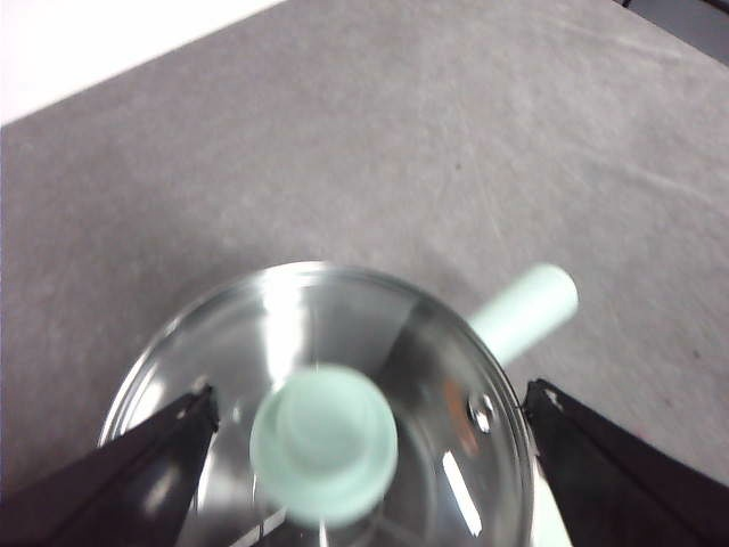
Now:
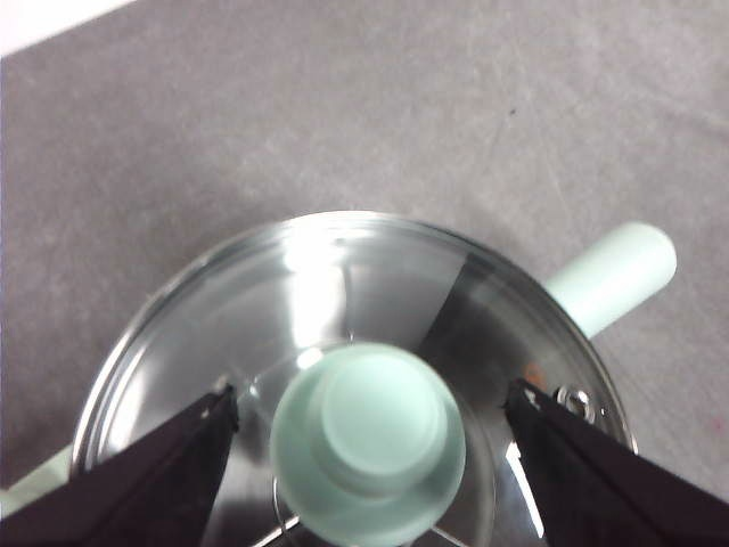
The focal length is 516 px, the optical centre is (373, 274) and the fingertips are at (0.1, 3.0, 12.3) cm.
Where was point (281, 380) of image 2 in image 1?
[259, 400]
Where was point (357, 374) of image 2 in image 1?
[315, 388]
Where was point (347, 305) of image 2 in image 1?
[314, 341]
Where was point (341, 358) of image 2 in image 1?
[304, 378]
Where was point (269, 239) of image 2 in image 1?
[248, 288]
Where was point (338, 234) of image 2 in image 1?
[305, 283]
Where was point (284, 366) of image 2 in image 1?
[260, 390]
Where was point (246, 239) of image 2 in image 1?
[226, 288]
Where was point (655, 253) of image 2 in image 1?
[558, 290]
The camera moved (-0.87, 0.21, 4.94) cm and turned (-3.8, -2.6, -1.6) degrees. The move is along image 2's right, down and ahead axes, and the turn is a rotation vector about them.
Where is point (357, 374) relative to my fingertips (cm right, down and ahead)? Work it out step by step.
In image 1: (315, 388)
Lens distortion: small
Corrected for the turn = (315, 388) rotated by (3.8, 2.6, 1.6) degrees = (337, 351)
Disparity in y = 351 - 374 = -23 px
Pixels from centre = 351 - 274 = 77 px
Depth = (focal length · move down - pixels from centre · move ahead) / disparity = (516 · 0.21 - 77 · 4.94) / (-23) = (108.36 - 380.38) / (-23) = -272.02 / (-23) = 11.8 cm
Right of the camera = (x - centre x) · depth / focal length = (357 - 373) · 11.8 / 516 = -0.4 cm
Down from the camera = (y - centre y) · depth / focal length = (374 - 274) · 11.8 / 516 = 2.3 cm
Offset = (right, down, depth) - fingertips = (-0.4, 2.3, 11.8) - (0.1, 3.0, 12.3) = (-0.5, -0.7, -0.5) cm
Between the fingers? yes
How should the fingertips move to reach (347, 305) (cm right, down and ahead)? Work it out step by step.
In image 1: (314, 341)
Lens distortion: small, but the shift is too small to rely on once the turn is undone
Depth by eye ≈ 18.2 cm
Right of the camera = (x - centre x) · depth / focal length = (347 - 373) · 18.2 / 516 = -0.9 cm
Down from the camera = (y - centre y) · depth / focal length = (305 - 274) · 18.2 / 516 = 1.1 cm
Offset = (right, down, depth) - fingertips = (-0.9, 1.1, 18.2) - (0.1, 3.0, 12.3) = (-1.0, -1.9, 5.9) cm
Between the fingers? no
